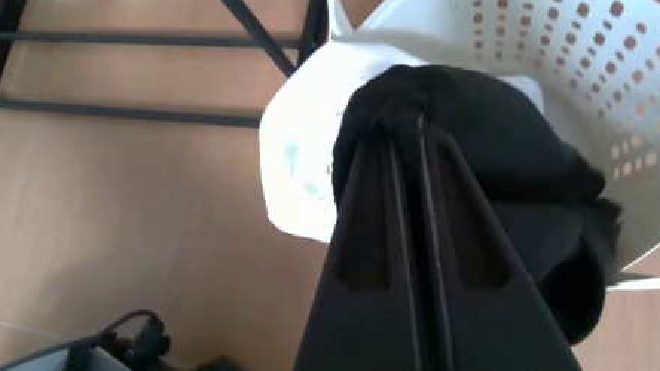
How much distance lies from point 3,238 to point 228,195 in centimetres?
49.4

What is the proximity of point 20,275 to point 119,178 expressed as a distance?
270mm

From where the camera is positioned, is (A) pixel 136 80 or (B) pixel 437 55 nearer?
(B) pixel 437 55

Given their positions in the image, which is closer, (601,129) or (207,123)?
(601,129)

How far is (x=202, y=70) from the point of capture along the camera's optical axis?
1.00m

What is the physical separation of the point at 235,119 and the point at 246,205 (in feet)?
0.54

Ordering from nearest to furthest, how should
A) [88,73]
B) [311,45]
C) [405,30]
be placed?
[405,30], [311,45], [88,73]

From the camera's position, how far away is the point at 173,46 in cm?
103.6

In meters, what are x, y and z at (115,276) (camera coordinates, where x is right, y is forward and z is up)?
(-0.396, 0.951, -0.169)

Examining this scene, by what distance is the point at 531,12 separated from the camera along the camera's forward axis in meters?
0.62

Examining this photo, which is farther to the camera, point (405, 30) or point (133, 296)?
point (133, 296)

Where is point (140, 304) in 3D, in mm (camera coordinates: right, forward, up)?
(-340, 925, -216)

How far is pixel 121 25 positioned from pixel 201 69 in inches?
9.76

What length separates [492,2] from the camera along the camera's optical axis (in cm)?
62.5

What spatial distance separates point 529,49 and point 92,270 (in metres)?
0.87

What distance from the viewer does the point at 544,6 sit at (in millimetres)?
598

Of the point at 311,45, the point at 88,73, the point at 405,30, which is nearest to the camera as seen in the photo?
the point at 405,30

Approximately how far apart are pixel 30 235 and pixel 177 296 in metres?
0.36

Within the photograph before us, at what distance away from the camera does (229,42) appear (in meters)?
0.98

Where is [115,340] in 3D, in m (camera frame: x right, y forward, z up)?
(-0.284, 0.684, -0.206)

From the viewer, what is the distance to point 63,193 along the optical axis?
1028 millimetres

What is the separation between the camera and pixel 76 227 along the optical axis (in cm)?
100.2

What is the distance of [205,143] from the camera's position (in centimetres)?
96.2
